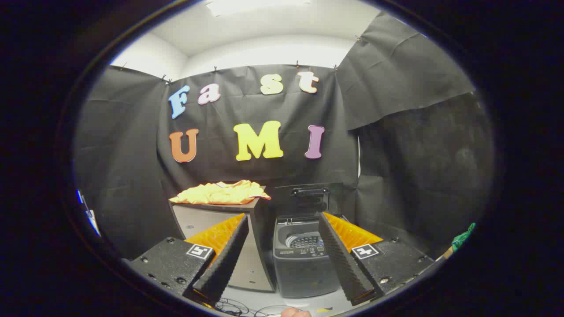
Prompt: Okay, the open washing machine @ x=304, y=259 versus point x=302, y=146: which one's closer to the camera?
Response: The open washing machine @ x=304, y=259

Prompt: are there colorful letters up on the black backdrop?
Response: yes, there are colorful letters on it.

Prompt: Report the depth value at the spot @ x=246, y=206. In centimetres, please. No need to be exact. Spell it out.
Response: Forty-four centimetres

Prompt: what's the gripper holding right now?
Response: nothing, it's empty

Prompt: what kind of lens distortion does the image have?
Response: round fisheye with dark edges

